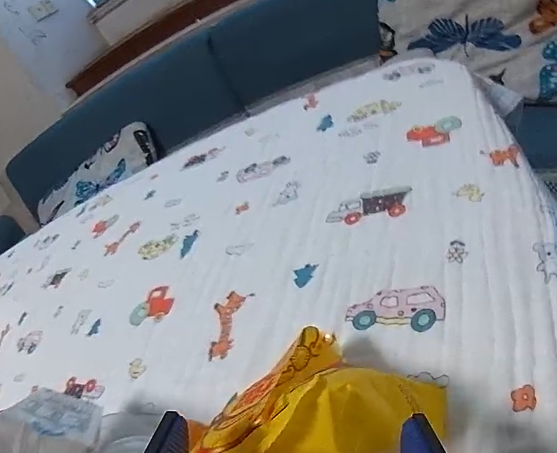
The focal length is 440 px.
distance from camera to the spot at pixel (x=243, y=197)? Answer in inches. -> 14.5 inches or so.
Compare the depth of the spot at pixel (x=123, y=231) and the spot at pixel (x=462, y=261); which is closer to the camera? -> That's the spot at pixel (x=462, y=261).
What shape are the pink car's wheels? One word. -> Round
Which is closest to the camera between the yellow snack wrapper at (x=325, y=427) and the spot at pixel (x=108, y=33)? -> The yellow snack wrapper at (x=325, y=427) is the nearer one.
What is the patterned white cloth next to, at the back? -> A blue padded seat back
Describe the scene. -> A white quilted cloth printed with colourful cartoon vehicles, animals and trees covers a large surface. A shiny yellow wrapper lies at the near edge between two dark gripper tips, with some clear plastic items to its left. Behind the cloth are a blue padded seat back and cushions or fabric with a butterfly print.
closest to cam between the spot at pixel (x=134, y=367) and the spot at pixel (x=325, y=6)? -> The spot at pixel (x=134, y=367) is nearer.
